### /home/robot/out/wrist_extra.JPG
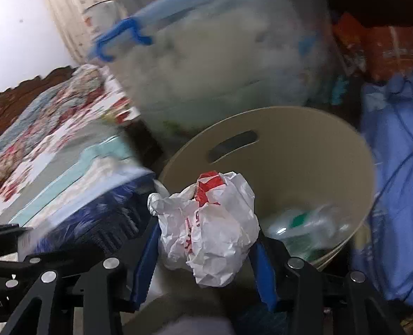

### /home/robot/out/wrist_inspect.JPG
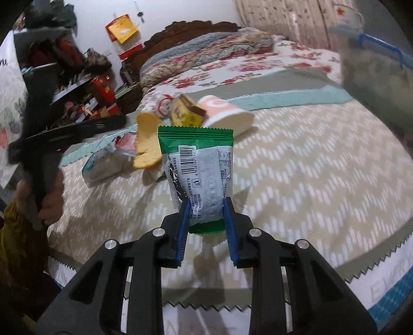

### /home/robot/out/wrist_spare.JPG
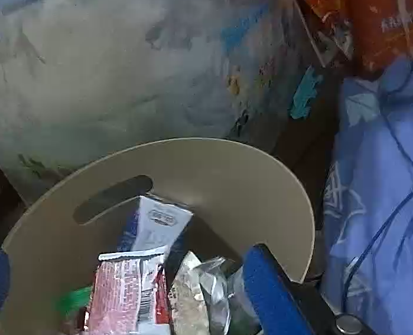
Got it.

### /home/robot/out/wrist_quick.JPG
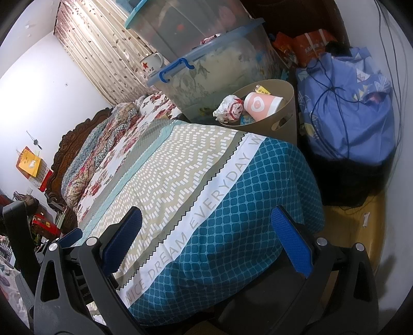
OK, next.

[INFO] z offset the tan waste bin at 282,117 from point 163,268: 0.117m.
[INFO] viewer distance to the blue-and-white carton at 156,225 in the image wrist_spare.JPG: 0.290m.
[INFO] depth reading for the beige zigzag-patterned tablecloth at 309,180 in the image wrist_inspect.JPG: 0.149m.
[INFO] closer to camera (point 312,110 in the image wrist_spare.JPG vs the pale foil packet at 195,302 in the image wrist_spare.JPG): The pale foil packet at 195,302 in the image wrist_spare.JPG.
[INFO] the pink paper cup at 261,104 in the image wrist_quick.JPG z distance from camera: 0.316m.
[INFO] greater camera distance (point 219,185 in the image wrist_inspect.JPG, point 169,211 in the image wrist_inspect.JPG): Point 169,211 in the image wrist_inspect.JPG.
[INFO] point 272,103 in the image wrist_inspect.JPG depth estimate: 0.293m.
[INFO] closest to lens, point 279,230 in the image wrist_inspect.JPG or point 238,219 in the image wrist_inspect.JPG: Point 238,219 in the image wrist_inspect.JPG.
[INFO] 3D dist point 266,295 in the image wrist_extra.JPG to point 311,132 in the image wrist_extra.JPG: 0.221m.
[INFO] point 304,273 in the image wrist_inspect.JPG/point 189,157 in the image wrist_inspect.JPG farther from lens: Point 189,157 in the image wrist_inspect.JPG.
